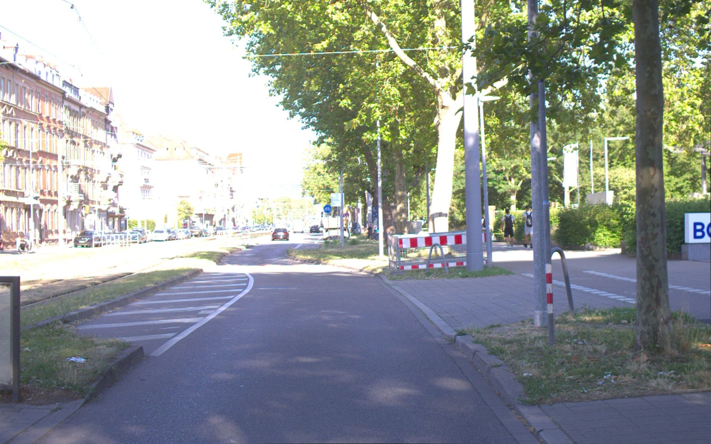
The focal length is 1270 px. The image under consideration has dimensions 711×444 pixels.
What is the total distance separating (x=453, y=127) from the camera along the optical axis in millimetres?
40376

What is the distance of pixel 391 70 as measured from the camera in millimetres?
44586

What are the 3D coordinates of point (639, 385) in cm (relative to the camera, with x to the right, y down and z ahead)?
(228, 134, 1012)

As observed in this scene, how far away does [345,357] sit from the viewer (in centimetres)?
1282

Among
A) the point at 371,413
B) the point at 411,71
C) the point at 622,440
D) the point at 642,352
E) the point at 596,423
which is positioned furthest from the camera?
the point at 411,71

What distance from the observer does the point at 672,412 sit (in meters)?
8.96

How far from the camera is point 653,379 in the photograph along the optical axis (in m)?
10.2

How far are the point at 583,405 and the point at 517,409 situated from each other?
508 millimetres

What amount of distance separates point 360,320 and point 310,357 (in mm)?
5334

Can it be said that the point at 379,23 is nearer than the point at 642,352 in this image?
No

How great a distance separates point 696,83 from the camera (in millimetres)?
37779

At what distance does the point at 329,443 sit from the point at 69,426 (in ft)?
6.39

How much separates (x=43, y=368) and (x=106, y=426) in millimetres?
1977

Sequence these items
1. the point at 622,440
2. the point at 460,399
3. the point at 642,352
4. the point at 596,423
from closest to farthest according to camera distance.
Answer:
the point at 622,440
the point at 596,423
the point at 460,399
the point at 642,352

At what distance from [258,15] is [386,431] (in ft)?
99.5

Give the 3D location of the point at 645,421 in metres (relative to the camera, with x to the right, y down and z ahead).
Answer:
(2.00, 1.39, 8.68)

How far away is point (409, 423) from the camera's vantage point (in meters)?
9.01

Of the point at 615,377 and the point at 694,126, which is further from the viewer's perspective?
the point at 694,126

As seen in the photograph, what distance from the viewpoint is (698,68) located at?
142 ft

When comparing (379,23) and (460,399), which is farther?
(379,23)

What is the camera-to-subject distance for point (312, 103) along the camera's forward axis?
61182 mm

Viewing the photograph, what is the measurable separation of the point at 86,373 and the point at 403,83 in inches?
1330

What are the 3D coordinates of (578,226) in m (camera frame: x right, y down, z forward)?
(8.80, 0.36, 49.50)
